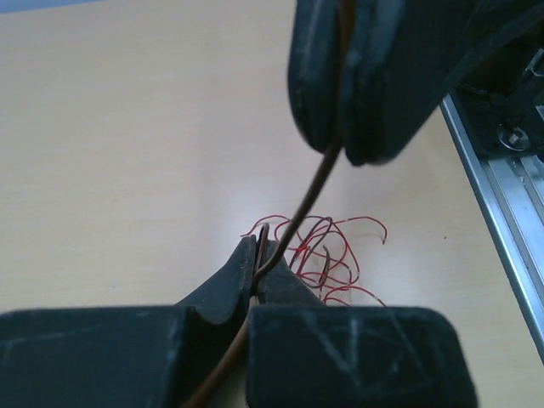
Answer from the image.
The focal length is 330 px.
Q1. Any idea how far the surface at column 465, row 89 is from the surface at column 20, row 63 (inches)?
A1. 22.4 in

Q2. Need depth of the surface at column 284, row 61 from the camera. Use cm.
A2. 40.9 cm

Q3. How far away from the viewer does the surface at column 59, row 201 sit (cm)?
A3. 34.0 cm

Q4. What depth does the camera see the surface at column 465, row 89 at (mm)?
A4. 349 mm

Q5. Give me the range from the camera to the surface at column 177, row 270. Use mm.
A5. 294 mm

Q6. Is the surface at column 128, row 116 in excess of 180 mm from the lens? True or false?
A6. true

